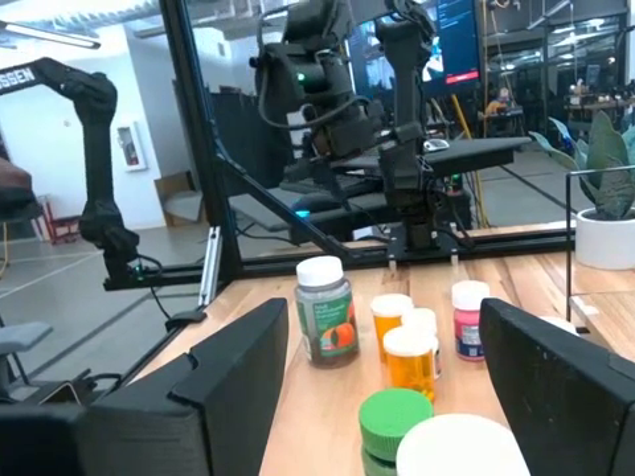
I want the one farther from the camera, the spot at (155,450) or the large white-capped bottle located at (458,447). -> large white-capped bottle located at (458,447)
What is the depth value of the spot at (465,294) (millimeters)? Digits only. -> 429
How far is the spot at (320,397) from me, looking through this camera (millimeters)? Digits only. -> 431
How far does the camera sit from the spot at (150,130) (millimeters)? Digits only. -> 4695
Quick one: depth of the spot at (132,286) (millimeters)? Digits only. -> 888
